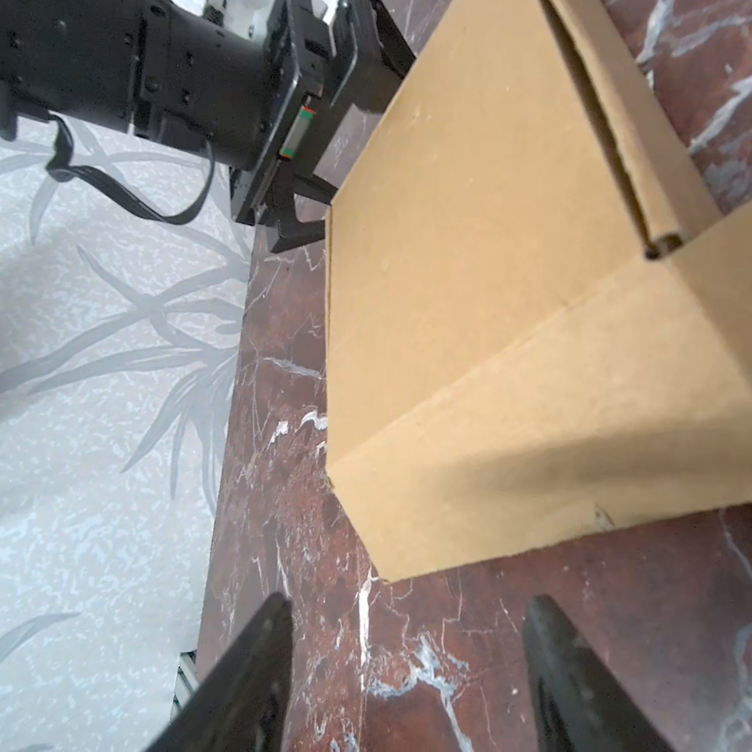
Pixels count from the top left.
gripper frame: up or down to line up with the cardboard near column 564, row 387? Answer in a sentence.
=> To aim directly at the cardboard near column 564, row 387, the end effector must shift, in its own frame, up.
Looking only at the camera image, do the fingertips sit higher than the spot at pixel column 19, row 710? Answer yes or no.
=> Yes.
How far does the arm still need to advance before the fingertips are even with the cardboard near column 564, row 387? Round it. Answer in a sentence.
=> The approach-axis offset between the TCP and the cardboard near column 564, row 387 is 3 centimeters.
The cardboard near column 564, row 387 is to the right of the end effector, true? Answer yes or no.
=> yes
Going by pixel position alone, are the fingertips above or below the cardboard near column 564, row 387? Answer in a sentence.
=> In the photo, the fingertips are below the cardboard near column 564, row 387.
